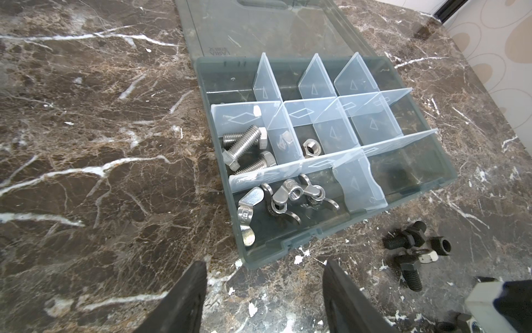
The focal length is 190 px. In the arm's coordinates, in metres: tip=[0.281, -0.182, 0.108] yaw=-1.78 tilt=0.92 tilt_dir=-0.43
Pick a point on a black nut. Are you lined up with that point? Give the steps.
Black nut: at (442, 245)
Where the gripper would land if lowered straight down: (244, 265)
Gap right in the image ≈ 0.282 m
Gap up in the image ≈ 0.018 m
Image right, in the arm's axes = (cos(yaw), sin(yaw)) = (cos(-1.78), sin(-1.78)) = (-0.208, -0.978)
Image up, in the arm's axes = (-sin(yaw), cos(yaw)) = (0.978, -0.208)
Move = gap right * image right + gap up * image up = 0.282 * (-0.208, -0.978) + 0.018 * (0.978, -0.208) = (-0.041, -0.280) m
Target = tip + move = (0.281, -0.182) + (-0.041, -0.280) = (0.240, -0.462) m
Length of the move = sqrt((-0.041)^2 + (-0.280)^2) = 0.283 m
Lined up (within 0.02 m)? 0.283 >= 0.02, so no
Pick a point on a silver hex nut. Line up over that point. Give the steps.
Silver hex nut: at (312, 147)
Where the gripper would land if lowered straight down: (244, 265)
Gap right in the image ≈ 0.092 m
Gap up in the image ≈ 0.129 m
Image right, in the arm's axes = (cos(yaw), sin(yaw)) = (cos(-1.78), sin(-1.78)) = (-0.208, -0.978)
Image up, in the arm's axes = (-sin(yaw), cos(yaw)) = (0.978, -0.208)
Move = gap right * image right + gap up * image up = 0.092 * (-0.208, -0.978) + 0.129 * (0.978, -0.208) = (0.107, -0.117) m
Target = tip + move = (0.281, -0.182) + (0.107, -0.117) = (0.388, -0.299) m
Length of the move = sqrt(0.107^2 + (-0.117)^2) = 0.159 m
Lined up to begin with (within 0.02 m)? 0.159 >= 0.02, so no
